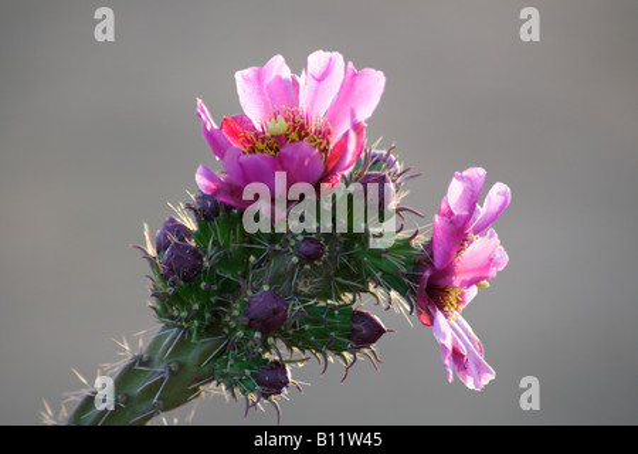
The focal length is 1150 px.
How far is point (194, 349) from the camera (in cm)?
36.9
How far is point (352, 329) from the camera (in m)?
0.363
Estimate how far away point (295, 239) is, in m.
0.358
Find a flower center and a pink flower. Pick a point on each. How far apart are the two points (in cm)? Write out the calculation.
Flower center: at (288, 134), depth ≈ 37.0 cm
Pink flower: at (462, 273), depth ≈ 36.2 cm
Difference across the image ≈ 7.1 cm
Depth difference = 37.0 − 36.2 = 0.8 cm
Total distance = √(difference across the image² + depth difference²) = √(7.1² + 0.8²) = 7.1 cm
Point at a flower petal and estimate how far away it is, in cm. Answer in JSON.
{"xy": [355, 98], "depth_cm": 36.5}
